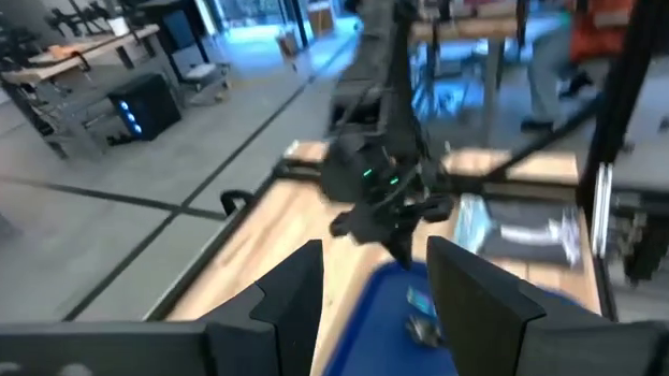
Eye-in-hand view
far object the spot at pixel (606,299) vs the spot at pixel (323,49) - the spot at pixel (323,49)
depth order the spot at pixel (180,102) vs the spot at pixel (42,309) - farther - the spot at pixel (180,102)
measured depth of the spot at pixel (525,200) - 0.73 metres
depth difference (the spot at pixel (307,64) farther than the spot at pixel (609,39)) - 2.75 metres
